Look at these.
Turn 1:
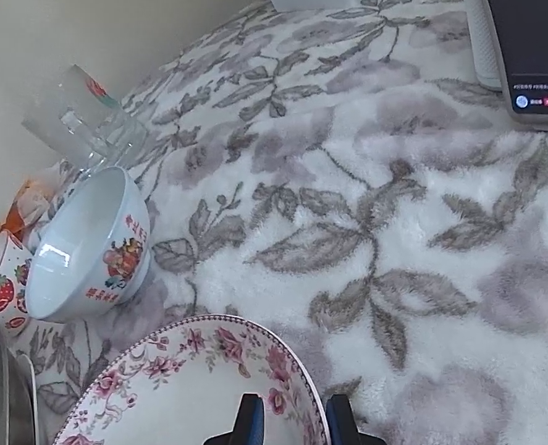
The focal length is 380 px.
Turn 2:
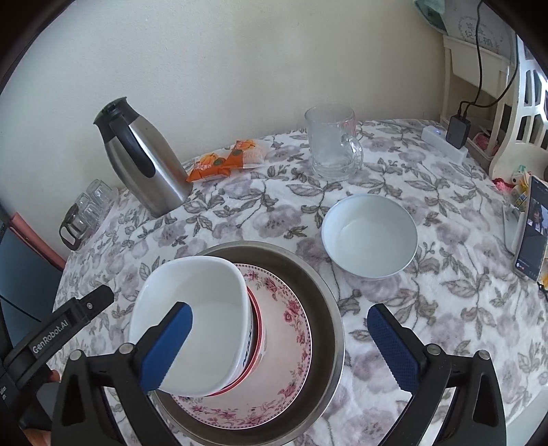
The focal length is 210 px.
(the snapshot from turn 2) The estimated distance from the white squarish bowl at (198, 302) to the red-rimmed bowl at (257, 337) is 6.3 cm.
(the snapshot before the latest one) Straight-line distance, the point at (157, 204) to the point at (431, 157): 20.1 cm.
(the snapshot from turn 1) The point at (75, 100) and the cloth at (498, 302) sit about 36.2 cm from each other.
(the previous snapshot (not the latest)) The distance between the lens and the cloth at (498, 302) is 12.7 cm.
